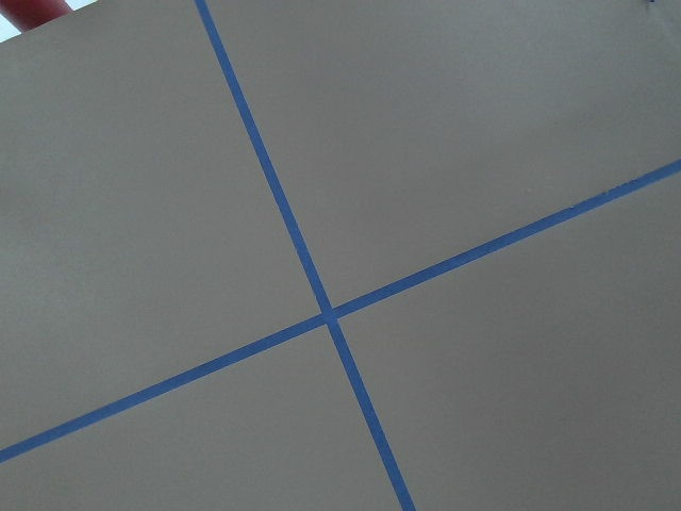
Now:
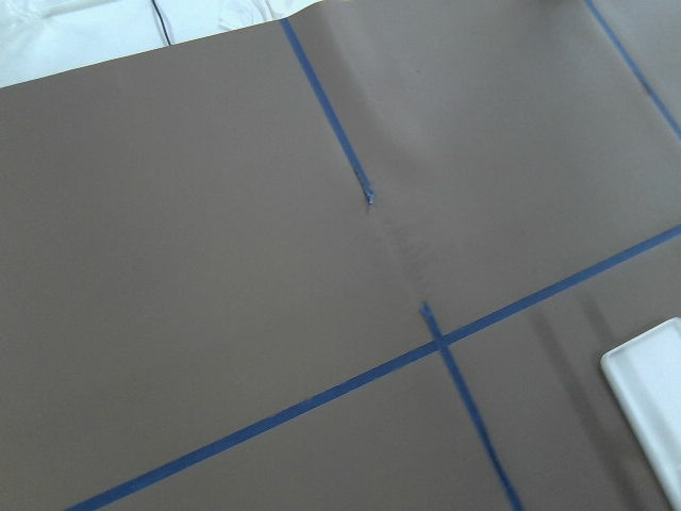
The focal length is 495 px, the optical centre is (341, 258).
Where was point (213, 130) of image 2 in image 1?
out of view
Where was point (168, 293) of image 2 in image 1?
[498, 91]
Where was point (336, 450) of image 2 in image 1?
out of view
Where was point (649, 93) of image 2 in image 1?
out of view
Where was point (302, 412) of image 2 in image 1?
[647, 189]
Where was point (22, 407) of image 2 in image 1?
[393, 194]
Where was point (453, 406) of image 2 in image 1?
out of view
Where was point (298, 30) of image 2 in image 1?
out of view
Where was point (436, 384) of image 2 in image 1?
out of view
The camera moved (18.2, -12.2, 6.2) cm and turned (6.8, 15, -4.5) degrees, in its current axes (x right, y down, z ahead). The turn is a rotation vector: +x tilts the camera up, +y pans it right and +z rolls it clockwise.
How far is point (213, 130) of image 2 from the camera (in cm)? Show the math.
In image 1: out of view, so can't triangulate
Estimated depth ≈ 49.6 cm
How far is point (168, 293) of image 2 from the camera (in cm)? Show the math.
In image 1: (498, 91)
Lens distortion: small
Without the rotation = (498, 91) rotated by (-6.8, -15, 4.5) degrees = (370, 168)
Parallax in x = 370 - 168 = 202 px
Pixels from centre = 370 - 341 = 29 px
Depth = (focal length · move right - pixels from centre · move ahead) / parallax = (495 · 18.2 - 29 · 6.2) / 202 = (9009 - 179.8) / 202 = 8829.2 / 202 = 43.7 cm
